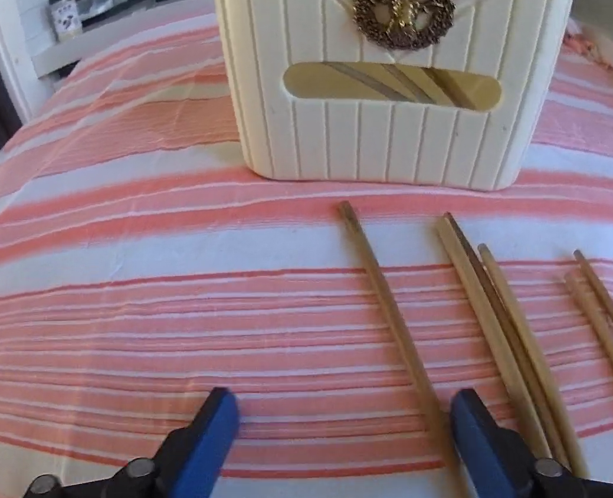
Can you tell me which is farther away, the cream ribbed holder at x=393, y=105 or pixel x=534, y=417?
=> My answer is the cream ribbed holder at x=393, y=105.
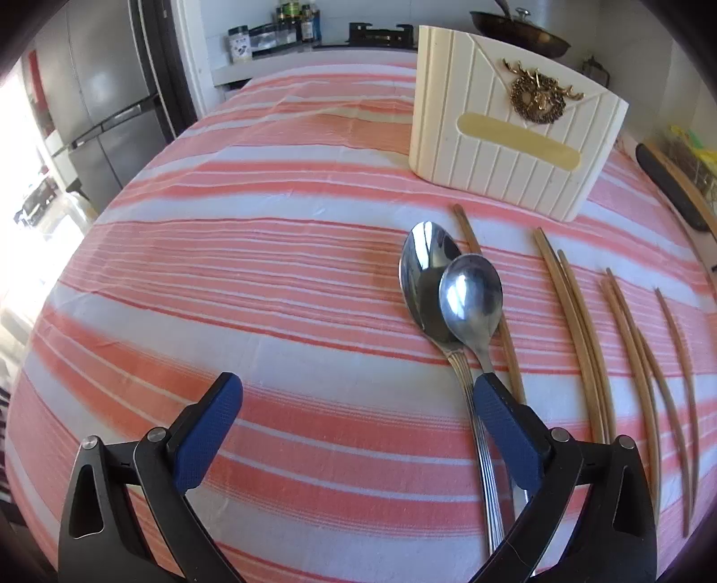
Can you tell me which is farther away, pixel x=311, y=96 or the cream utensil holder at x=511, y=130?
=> My answer is pixel x=311, y=96.
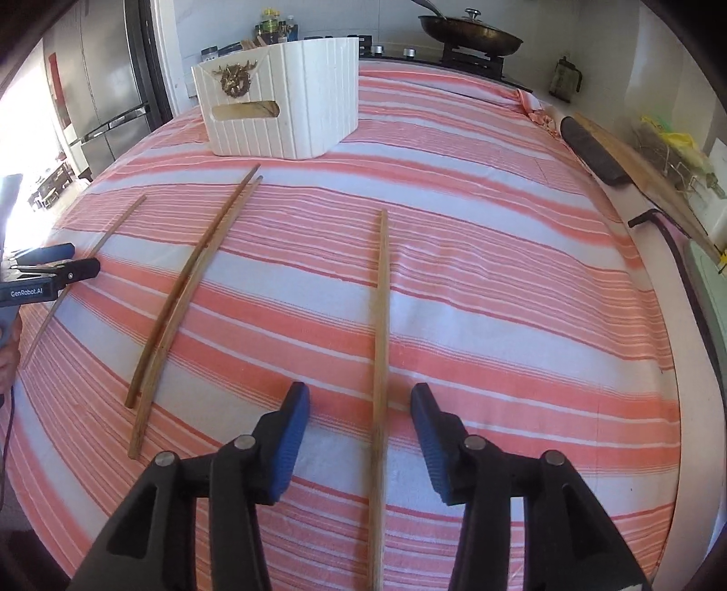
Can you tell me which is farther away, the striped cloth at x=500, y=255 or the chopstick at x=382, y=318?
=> My answer is the striped cloth.
